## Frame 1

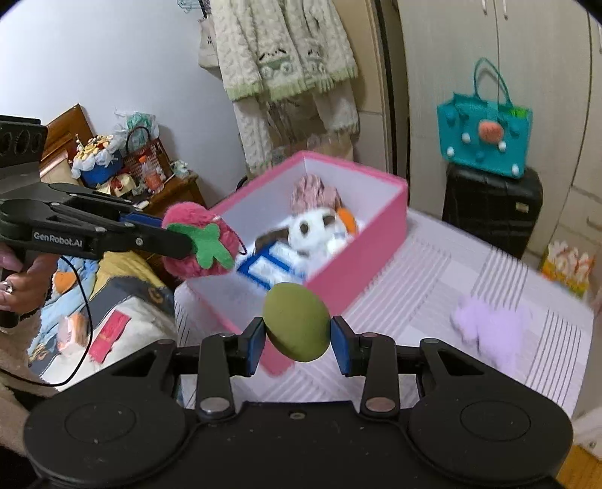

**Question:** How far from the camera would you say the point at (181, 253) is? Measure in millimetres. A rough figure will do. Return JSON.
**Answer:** {"estimate_mm": 182}

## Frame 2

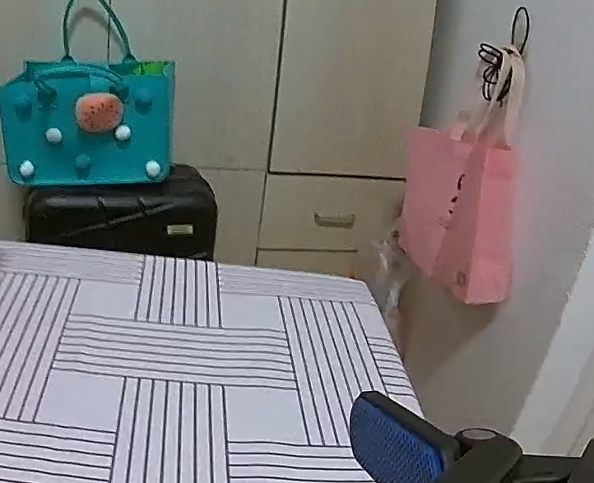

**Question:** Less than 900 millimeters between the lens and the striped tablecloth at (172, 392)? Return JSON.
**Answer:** {"estimate": true}

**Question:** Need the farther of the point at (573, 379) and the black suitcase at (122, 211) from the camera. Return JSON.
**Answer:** {"estimate": "black suitcase at (122, 211)"}

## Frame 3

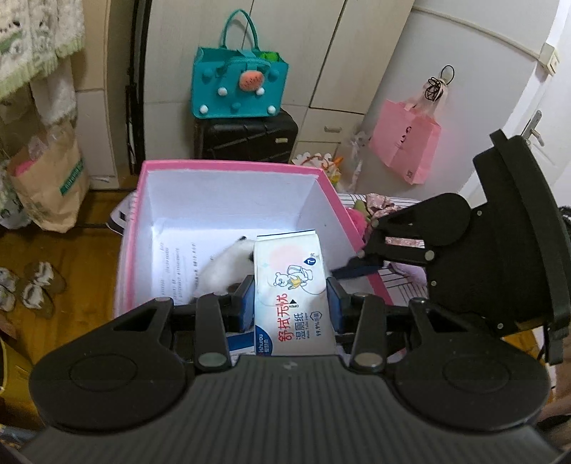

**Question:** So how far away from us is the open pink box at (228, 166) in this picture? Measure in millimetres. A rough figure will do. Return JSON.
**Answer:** {"estimate_mm": 274}

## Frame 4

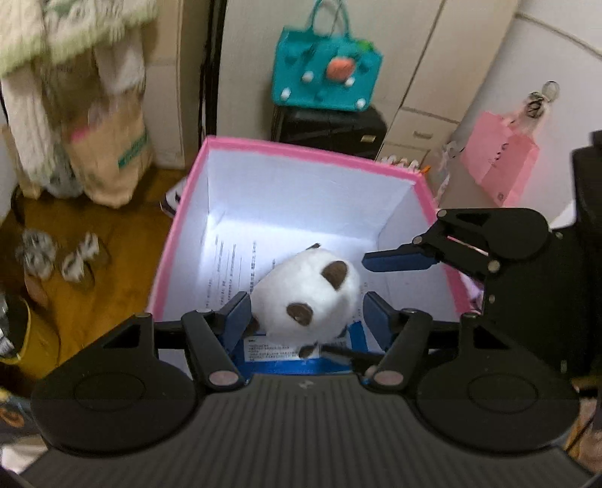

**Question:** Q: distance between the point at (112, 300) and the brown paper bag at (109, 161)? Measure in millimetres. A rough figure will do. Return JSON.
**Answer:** {"estimate_mm": 477}

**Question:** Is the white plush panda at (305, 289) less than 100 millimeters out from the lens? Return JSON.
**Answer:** {"estimate": false}

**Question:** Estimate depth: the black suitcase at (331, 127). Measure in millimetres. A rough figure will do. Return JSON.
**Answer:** {"estimate_mm": 791}

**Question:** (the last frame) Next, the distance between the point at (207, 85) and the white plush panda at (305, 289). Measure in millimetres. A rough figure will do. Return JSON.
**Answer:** {"estimate_mm": 938}

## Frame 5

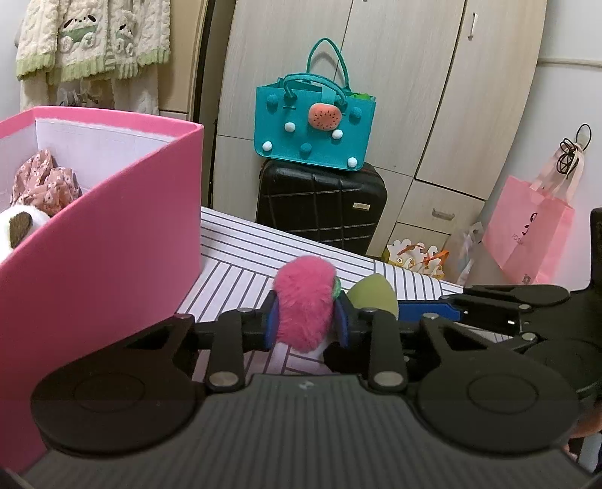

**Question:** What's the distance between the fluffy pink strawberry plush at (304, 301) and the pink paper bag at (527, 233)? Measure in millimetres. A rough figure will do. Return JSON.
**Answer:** {"estimate_mm": 776}

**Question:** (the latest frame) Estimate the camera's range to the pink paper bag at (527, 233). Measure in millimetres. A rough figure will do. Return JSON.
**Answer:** {"estimate_mm": 600}

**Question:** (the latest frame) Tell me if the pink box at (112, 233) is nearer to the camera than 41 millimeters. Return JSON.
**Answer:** {"estimate": false}

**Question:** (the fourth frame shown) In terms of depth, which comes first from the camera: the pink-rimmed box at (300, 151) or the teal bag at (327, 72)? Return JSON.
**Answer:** {"estimate": "pink-rimmed box"}

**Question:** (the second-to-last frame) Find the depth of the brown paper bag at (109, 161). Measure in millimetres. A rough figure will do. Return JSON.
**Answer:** {"estimate_mm": 730}

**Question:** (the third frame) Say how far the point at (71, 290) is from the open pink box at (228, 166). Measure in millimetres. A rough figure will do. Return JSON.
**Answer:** {"estimate_mm": 968}

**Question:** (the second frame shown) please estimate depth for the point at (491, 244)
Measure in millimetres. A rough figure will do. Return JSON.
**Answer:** {"estimate_mm": 977}

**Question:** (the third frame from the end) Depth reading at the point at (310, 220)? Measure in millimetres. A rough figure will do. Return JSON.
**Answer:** {"estimate_mm": 336}

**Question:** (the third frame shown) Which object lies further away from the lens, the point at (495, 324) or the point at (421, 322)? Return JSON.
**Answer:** {"estimate": "point at (495, 324)"}

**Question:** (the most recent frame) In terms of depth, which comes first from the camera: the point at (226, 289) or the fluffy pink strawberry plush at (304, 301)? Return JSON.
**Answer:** {"estimate": "fluffy pink strawberry plush at (304, 301)"}

